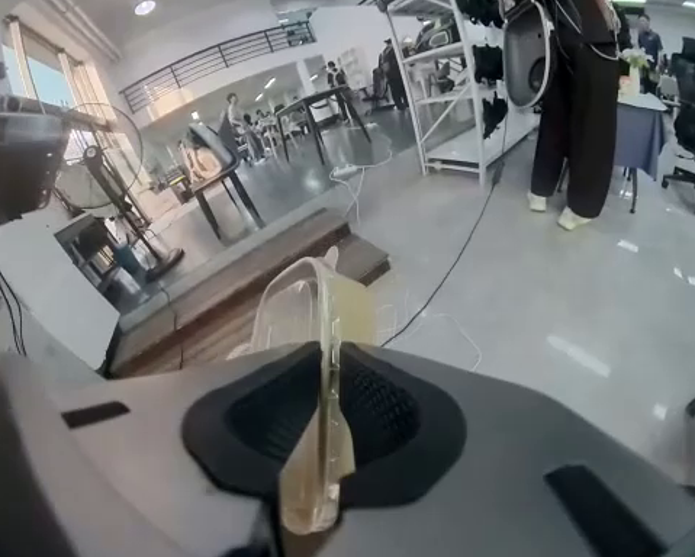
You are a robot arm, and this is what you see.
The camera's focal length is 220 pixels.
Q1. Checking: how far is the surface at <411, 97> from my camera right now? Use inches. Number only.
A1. 54.9

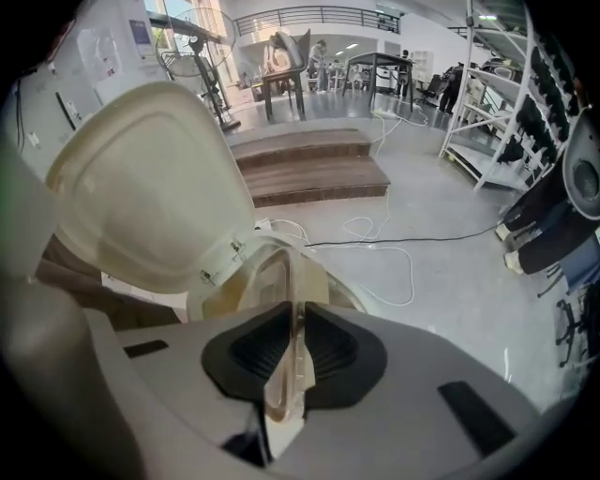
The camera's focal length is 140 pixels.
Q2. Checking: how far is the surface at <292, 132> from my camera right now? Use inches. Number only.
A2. 42.5

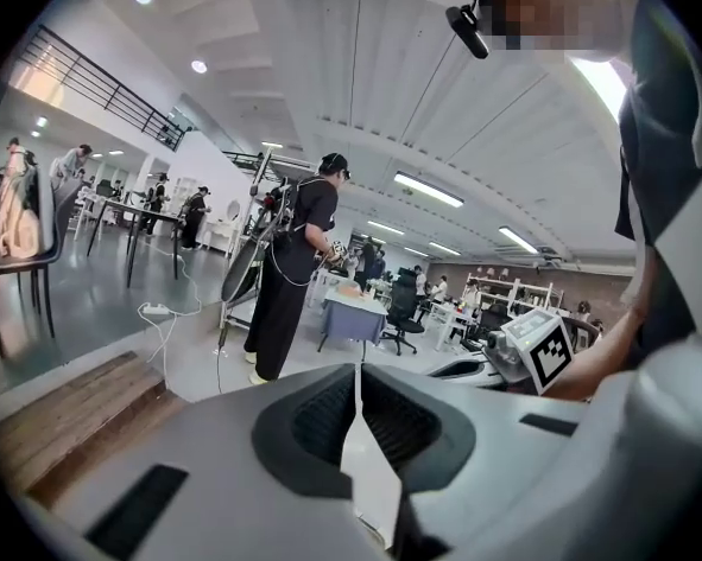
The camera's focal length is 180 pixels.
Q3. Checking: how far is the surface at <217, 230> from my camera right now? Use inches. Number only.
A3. 163.2

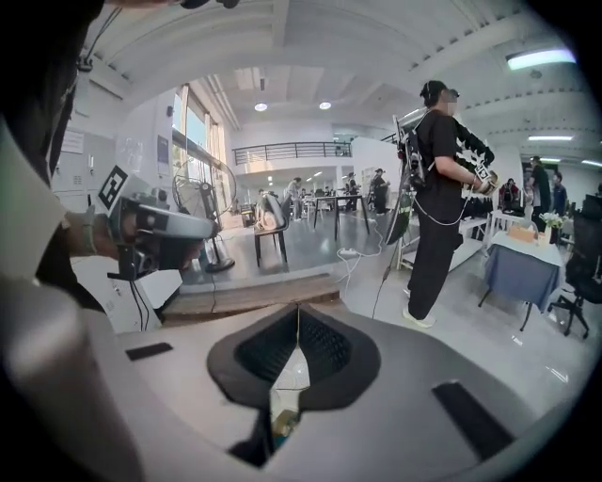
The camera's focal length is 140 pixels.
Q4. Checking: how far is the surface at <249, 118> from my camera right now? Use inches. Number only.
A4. 205.7

